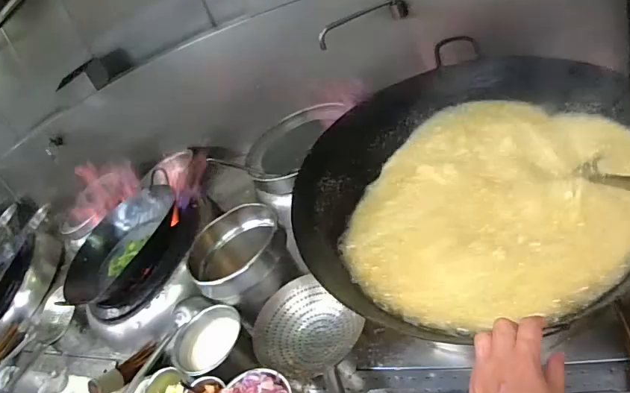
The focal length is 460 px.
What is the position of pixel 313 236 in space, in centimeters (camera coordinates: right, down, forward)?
(-0.3, 6.7, 77.4)

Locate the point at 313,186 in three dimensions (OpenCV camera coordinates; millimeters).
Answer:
(-3, -18, 867)

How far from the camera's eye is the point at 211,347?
2.991 ft

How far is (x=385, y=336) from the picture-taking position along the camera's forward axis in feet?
2.909

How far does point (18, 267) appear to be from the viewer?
6.100 feet

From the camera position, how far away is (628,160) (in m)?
0.656

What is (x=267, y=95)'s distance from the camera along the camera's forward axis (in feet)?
4.581

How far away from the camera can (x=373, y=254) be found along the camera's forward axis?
750 millimetres

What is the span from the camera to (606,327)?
0.642 metres

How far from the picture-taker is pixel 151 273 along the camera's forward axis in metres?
1.238

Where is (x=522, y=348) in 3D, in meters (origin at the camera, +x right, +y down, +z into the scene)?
(0.193, 0.141, 0.382)

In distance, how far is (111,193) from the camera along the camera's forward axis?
1676 millimetres
